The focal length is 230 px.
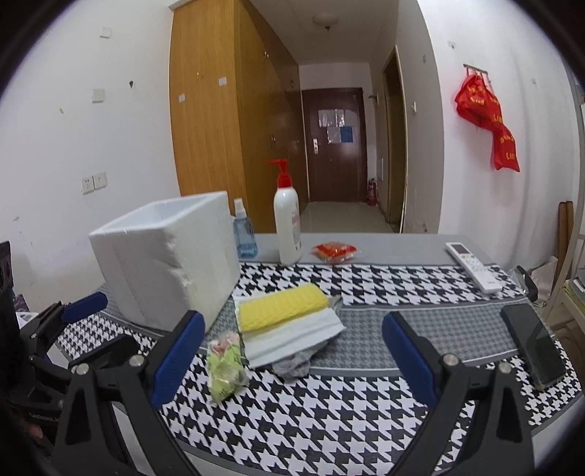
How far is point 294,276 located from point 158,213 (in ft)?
0.943

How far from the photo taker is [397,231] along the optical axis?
96.77 inches

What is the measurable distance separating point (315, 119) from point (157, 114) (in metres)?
2.845

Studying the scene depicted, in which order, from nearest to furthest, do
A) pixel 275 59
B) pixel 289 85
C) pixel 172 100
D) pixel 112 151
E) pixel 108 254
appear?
pixel 108 254, pixel 112 151, pixel 172 100, pixel 275 59, pixel 289 85

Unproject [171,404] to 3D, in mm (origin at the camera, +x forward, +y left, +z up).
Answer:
(174, 133, -169)

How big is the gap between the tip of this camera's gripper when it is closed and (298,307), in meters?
0.145

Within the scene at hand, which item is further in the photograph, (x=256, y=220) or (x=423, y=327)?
(x=256, y=220)

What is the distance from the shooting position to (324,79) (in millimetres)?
2993

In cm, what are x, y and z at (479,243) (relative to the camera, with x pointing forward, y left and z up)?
(114.0, -128.0, 4.0)

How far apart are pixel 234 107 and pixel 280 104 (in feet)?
3.808

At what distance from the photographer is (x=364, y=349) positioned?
0.238 m

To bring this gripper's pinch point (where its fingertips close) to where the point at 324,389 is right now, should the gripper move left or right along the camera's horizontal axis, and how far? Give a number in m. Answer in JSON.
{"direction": "right", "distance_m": 0.031}

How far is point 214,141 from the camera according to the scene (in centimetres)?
136.8

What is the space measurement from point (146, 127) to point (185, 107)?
34.0 centimetres

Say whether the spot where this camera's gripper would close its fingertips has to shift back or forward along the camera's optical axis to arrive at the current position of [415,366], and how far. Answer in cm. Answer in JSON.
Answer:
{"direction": "back", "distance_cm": 5.9}

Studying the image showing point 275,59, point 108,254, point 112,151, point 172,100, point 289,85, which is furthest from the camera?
point 289,85

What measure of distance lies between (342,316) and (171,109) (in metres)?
1.847

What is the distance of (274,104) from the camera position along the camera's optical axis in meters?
1.954

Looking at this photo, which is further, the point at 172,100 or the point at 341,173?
the point at 341,173

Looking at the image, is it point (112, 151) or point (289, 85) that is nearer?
point (112, 151)

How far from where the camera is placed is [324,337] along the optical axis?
0.758 ft

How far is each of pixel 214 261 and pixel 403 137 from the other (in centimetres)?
274.1

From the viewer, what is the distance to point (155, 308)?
260 mm

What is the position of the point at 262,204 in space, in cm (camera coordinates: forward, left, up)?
(180.7, 25.2, 37.3)

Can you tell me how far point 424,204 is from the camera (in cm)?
143.4

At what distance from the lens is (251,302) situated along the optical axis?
0.299 metres

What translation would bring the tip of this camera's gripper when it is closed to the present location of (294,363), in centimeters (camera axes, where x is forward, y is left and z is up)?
(7.7, -0.1, -7.8)
